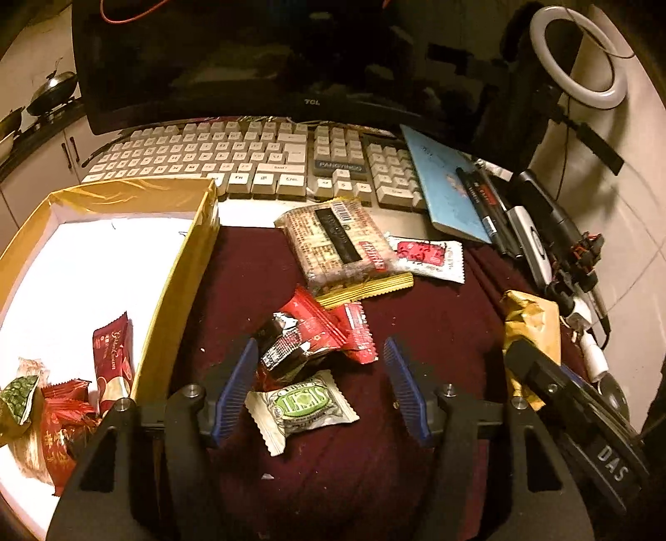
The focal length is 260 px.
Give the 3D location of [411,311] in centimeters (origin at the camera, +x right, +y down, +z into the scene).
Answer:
(6.4, 2.7, 17.5)

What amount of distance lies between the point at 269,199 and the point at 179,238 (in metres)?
0.090

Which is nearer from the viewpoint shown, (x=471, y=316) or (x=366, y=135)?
(x=471, y=316)

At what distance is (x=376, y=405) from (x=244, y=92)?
34.6 centimetres

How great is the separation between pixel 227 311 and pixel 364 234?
11.4 centimetres

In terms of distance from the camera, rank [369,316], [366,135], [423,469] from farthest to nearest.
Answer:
[366,135] → [369,316] → [423,469]

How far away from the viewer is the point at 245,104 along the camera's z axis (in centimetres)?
26.3

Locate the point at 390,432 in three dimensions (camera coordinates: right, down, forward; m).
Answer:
(0.039, 0.088, 0.119)

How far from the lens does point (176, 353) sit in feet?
0.392

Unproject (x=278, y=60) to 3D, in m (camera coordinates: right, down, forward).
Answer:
(-0.050, -0.247, 0.219)

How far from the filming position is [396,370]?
9.4cm

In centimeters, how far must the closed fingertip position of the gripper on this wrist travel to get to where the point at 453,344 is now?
10.0

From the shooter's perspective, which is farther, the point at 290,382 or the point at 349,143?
the point at 349,143

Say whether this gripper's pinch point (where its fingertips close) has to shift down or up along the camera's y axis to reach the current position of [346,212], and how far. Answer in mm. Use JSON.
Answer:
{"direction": "up", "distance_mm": 85}

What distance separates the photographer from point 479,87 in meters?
0.217

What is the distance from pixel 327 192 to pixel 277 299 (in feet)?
0.374

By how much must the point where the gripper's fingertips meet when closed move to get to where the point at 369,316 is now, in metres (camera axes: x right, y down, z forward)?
(0.032, -0.006, 0.038)

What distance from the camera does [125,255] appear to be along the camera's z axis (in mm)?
169

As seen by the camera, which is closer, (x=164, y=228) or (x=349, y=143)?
(x=164, y=228)

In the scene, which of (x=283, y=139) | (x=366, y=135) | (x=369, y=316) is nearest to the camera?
(x=369, y=316)

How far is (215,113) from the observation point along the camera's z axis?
0.268 m

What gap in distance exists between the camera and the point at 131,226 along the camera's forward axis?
0.619ft

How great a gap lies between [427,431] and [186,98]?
1.271 feet

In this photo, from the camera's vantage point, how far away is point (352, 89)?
0.253 meters

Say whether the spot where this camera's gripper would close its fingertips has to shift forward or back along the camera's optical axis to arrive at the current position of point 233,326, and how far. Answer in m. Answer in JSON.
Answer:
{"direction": "forward", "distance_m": 0.020}

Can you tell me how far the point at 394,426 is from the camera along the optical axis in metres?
0.121

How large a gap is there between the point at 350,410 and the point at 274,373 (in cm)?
4.5
